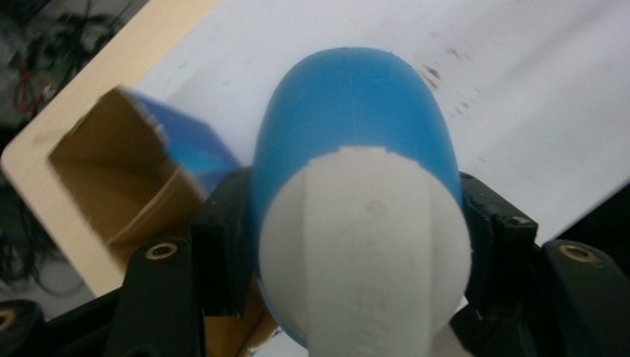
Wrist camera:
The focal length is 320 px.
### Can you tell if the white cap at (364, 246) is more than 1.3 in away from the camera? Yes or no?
Yes.

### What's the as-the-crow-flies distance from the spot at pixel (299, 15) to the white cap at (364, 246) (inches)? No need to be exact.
17 in

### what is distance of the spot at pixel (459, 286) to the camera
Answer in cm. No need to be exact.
Depth: 7 cm.

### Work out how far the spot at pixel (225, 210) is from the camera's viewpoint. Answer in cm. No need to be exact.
Approximately 8 cm.

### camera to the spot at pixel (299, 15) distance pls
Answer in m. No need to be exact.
0.42 m or so.

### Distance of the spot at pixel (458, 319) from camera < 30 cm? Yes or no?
No.

